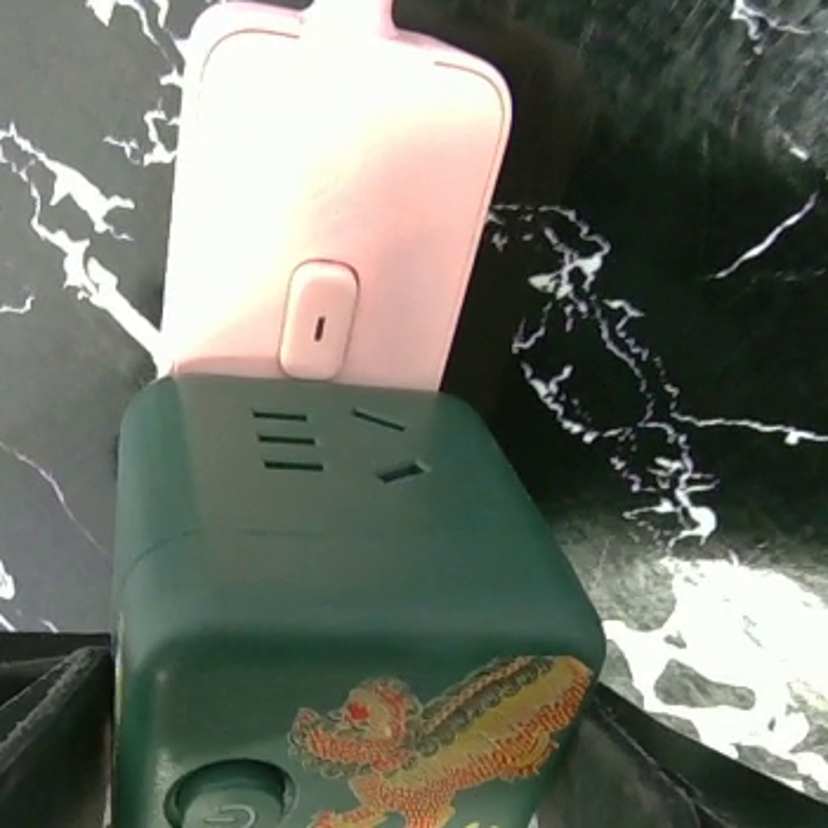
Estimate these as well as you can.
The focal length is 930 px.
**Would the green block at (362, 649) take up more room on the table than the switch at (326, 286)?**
yes

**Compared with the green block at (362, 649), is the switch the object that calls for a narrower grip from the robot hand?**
yes

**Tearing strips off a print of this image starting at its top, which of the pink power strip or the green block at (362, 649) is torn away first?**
the pink power strip

